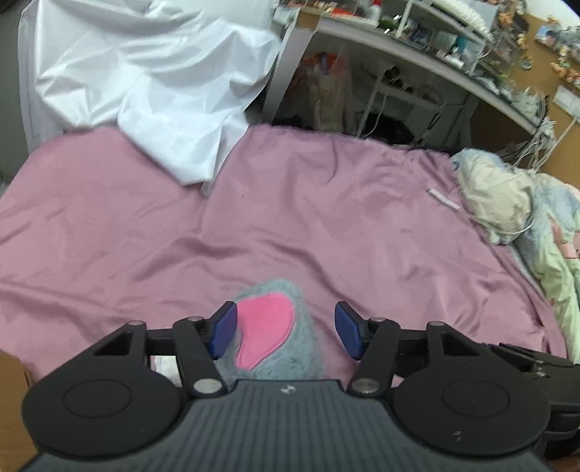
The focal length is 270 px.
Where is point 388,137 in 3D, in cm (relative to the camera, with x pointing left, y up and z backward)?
(-36.3, 37.8, -87.1)

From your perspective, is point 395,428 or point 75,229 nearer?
point 395,428

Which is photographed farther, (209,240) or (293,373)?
(209,240)

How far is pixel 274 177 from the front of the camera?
0.361 meters

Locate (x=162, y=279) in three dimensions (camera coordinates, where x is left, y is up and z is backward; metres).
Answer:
(0.119, -0.035, -0.237)

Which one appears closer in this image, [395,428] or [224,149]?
[395,428]

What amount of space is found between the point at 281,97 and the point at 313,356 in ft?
1.938

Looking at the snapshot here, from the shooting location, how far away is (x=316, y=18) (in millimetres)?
331

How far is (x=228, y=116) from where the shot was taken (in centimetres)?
46.8

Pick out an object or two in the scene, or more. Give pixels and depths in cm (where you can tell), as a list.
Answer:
- soft toy (270, 336): 15.3 cm
- cardboard box (13, 370)
- crumpled white cloth (156, 84): 43.1 cm

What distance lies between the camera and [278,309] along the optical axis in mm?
164

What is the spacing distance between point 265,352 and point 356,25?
0.510 m

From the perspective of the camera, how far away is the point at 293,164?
1.244 feet

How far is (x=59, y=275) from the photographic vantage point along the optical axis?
0.685 feet

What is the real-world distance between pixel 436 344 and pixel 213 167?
1.025 feet

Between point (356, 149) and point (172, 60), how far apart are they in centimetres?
43.9

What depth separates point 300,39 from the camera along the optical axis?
37.6 cm

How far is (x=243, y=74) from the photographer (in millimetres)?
478
